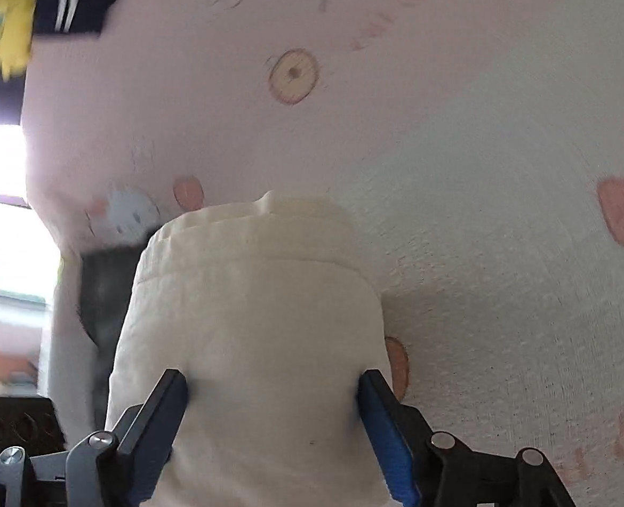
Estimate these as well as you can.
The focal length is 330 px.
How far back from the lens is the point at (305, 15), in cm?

28.1 cm

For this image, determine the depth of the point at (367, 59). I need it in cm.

26.1 cm

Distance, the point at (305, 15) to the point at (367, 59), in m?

0.093 m

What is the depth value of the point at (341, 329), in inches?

5.0 in

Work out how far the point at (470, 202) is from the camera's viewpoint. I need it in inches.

7.8 in

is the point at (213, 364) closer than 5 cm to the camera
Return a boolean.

false

